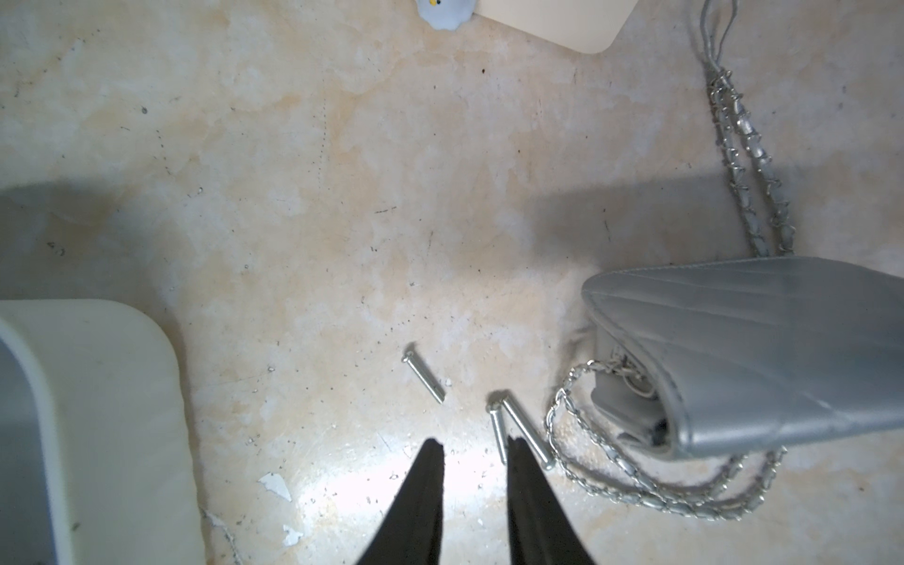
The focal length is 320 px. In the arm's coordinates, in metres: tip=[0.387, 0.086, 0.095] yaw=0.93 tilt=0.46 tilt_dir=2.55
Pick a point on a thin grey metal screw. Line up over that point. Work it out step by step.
Thin grey metal screw: at (412, 358)
Where the gripper would land: (462, 375)
Gap right in the image ≈ -0.028 m
Gap up in the image ≈ 0.009 m
Image right, in the arm's axes = (cos(yaw), sin(yaw)) = (cos(0.93), sin(0.93)) = (0.598, 0.802)
Image up, in the arm's axes = (-sin(yaw), cos(yaw)) = (-0.802, 0.598)
Move = gap right * image right + gap up * image up = -0.028 * (0.598, 0.802) + 0.009 * (-0.802, 0.598) = (-0.024, -0.017) m
Goal = tip + move = (0.387, 0.086) + (-0.024, -0.017) = (0.363, 0.069) m
Distance to move = sqrt((-0.024)^2 + (-0.017)^2) = 0.029 m
Lined up before the move (within 0.02 m)? 0.029 >= 0.02, so no
